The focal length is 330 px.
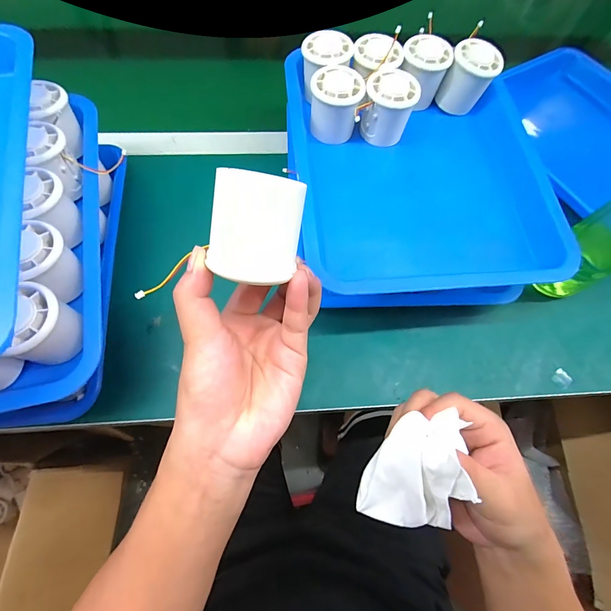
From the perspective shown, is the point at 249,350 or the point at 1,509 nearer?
the point at 249,350

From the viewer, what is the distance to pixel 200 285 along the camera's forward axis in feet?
0.625

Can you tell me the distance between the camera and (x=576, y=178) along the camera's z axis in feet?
2.076

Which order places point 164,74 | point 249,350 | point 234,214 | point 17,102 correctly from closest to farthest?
1. point 234,214
2. point 249,350
3. point 17,102
4. point 164,74

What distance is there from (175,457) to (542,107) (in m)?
0.890

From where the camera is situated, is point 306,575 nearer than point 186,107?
Yes

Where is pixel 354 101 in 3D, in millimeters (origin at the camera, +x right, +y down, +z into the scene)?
(51, -212, 339)

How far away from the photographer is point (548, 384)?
361 mm

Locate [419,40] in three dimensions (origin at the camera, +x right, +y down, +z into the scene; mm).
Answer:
(130, -302, 372)

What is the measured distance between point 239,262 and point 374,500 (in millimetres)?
179

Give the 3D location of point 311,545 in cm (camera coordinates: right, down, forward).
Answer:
(0.8, 30.3, 41.0)

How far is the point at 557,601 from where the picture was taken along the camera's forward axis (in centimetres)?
23.4

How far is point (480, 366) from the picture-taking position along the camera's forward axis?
371 mm

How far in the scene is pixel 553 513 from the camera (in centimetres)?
82.3

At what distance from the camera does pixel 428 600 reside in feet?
1.337

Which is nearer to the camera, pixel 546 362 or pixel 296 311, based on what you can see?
pixel 296 311

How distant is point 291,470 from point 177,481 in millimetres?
848

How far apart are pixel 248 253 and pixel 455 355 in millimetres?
288

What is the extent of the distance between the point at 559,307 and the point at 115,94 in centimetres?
133.4

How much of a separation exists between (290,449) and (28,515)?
2.011 feet

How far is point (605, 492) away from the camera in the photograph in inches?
26.77

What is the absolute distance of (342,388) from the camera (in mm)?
348

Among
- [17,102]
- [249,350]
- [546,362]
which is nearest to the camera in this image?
[249,350]
